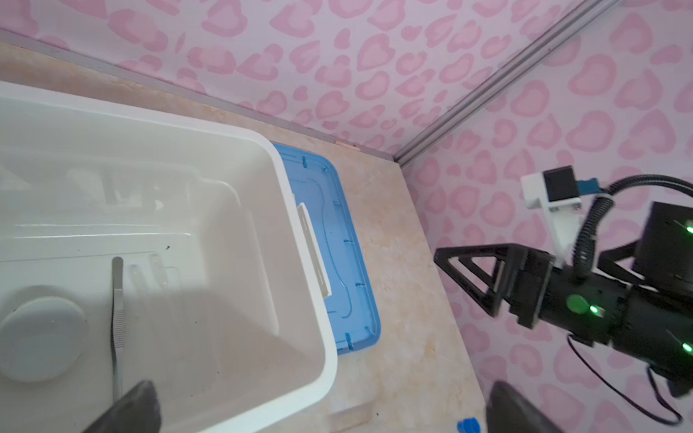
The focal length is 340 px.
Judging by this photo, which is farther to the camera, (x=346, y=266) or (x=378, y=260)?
(x=378, y=260)

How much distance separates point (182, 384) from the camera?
352mm

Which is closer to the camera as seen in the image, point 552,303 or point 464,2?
point 552,303

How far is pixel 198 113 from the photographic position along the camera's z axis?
52.1cm

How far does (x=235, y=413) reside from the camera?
22.3 centimetres

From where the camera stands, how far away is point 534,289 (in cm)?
32.3

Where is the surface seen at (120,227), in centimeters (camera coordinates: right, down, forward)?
(-25.1, 1.1, 35.9)

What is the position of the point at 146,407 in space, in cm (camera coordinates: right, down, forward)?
(-5.2, 4.6, 8.6)

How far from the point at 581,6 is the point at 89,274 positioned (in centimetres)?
86.9

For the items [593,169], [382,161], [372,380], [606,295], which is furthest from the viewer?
[382,161]

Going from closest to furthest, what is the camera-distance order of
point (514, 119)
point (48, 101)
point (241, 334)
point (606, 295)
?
point (48, 101)
point (606, 295)
point (241, 334)
point (514, 119)

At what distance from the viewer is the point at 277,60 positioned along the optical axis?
56.2 cm

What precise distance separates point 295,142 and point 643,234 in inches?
20.26

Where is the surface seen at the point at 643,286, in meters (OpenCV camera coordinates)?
(0.249, 0.055, 0.312)

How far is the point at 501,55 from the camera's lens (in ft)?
2.339

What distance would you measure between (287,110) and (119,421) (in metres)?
0.643

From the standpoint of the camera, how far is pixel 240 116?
58.2 centimetres

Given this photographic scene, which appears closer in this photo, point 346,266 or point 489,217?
point 346,266

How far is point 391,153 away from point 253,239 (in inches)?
24.77

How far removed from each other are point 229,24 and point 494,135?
587 millimetres

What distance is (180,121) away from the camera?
282 mm

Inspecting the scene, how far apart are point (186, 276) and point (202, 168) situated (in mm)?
139

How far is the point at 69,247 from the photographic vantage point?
0.329 m
